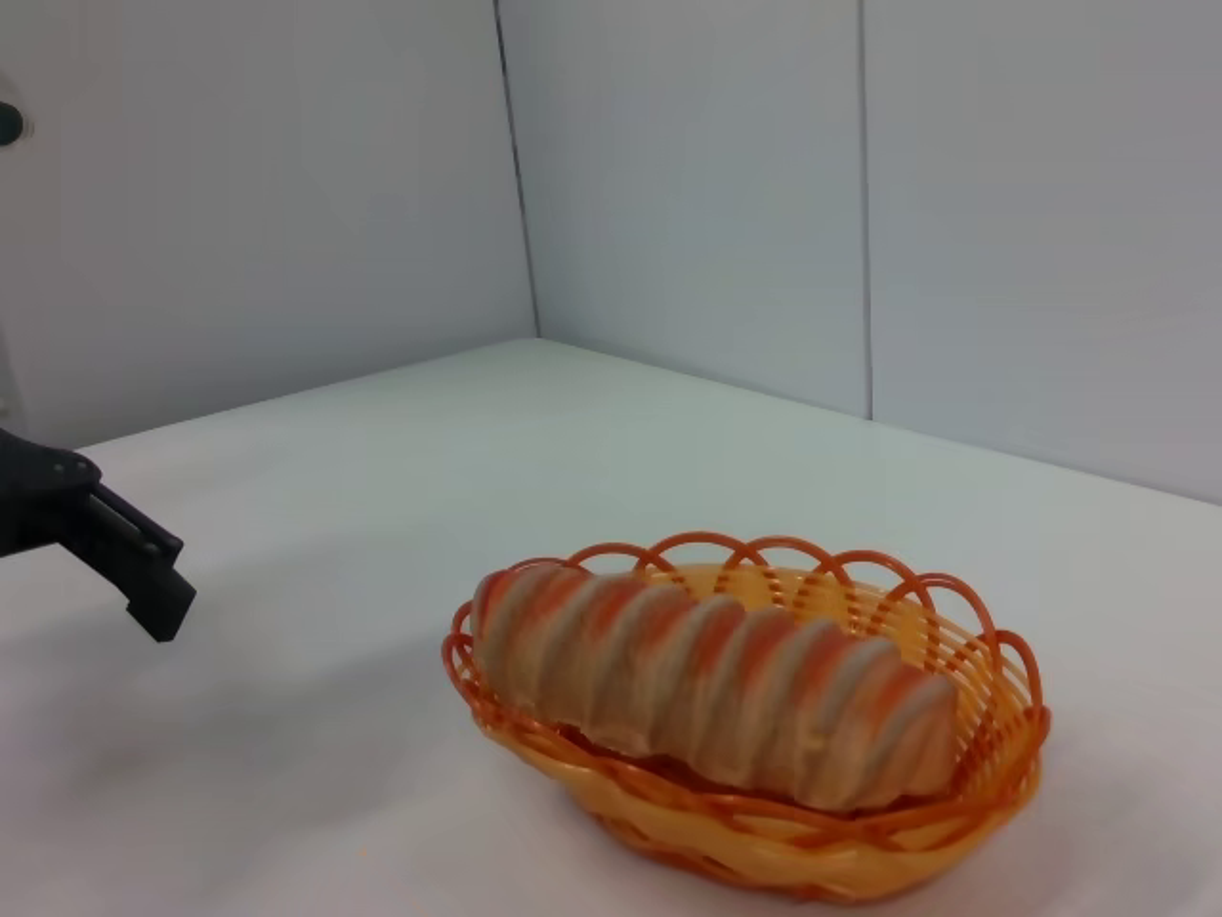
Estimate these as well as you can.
I need the width of the bread.
A) 0.05 m
B) 0.10 m
Answer: A
I'd like the real length of the bread, please.
A) 0.24 m
B) 0.14 m
Answer: B
